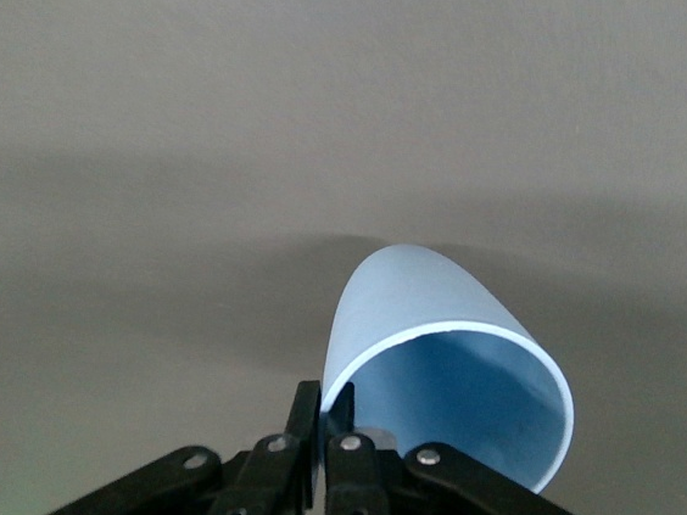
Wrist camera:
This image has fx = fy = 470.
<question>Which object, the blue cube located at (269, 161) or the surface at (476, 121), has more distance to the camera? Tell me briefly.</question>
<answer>No blue cube in view, so I can't say.</answer>
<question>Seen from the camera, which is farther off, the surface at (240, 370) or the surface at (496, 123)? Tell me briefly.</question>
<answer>The surface at (240, 370) is farther.</answer>
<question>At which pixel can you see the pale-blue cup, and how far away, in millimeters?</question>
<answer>(431, 319), 137 millimetres</answer>
